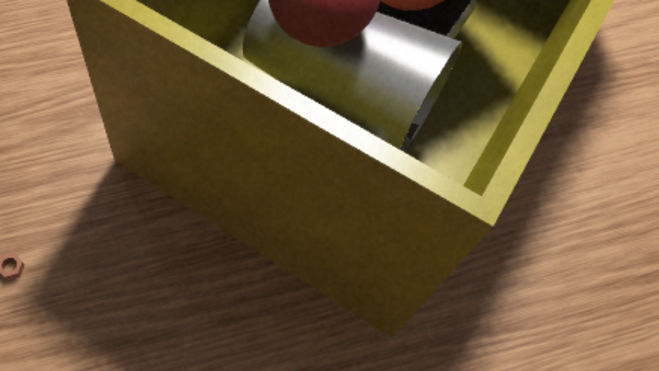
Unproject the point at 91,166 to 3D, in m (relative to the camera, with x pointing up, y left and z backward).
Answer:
(0.012, 0.149, -0.434)

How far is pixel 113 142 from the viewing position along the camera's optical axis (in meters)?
0.413

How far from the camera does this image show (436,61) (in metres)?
0.370

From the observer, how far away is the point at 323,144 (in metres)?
0.281

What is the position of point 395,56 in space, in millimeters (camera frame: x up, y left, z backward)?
(67, -34, -373)

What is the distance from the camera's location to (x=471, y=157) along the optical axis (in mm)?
469

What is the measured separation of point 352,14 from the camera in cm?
33.9

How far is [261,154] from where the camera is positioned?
12.51 inches

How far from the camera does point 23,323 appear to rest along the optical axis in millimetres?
389

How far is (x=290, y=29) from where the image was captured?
34.9 centimetres

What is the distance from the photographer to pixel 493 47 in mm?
510
